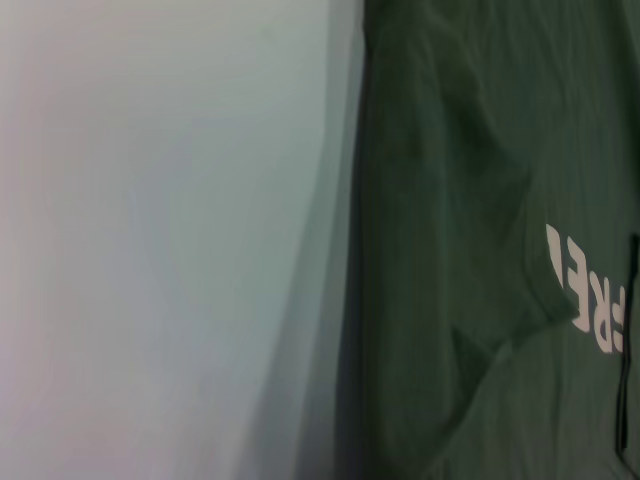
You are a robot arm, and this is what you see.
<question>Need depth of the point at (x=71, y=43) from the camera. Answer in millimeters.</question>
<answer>approx. 141mm</answer>
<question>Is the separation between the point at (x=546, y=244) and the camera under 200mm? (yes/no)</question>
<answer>no</answer>
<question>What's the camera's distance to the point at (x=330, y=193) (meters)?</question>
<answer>approx. 0.203m</answer>
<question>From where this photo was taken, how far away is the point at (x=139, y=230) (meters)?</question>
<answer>approx. 0.146m</answer>
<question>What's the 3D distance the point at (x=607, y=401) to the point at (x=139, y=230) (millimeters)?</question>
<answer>approx. 325mm</answer>
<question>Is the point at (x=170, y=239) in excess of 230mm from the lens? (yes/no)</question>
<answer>no</answer>
